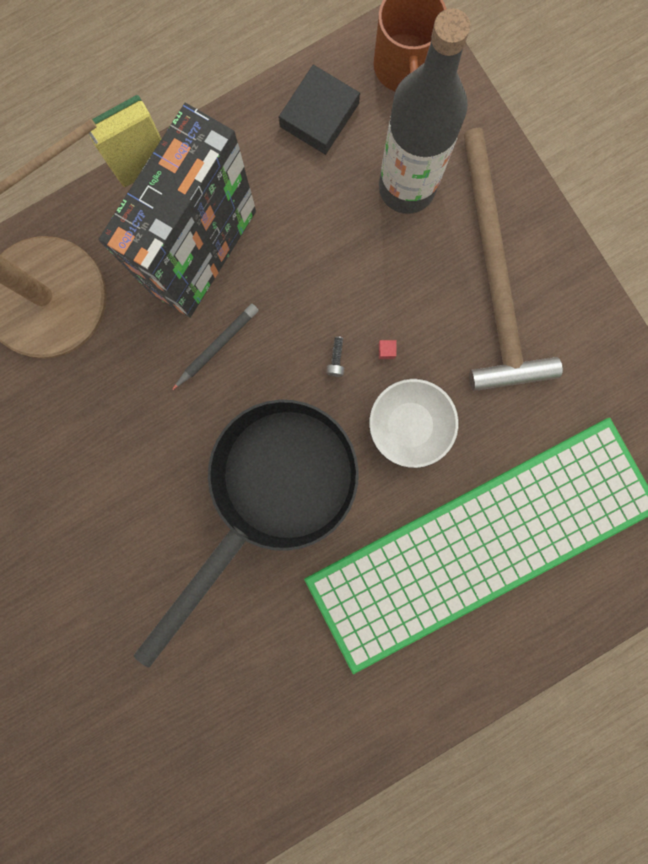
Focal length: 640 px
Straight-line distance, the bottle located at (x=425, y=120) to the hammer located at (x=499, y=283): 24 cm.
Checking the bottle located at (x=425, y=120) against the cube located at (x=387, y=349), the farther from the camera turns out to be the cube.
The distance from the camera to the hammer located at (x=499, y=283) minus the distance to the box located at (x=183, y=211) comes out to 17 cm.
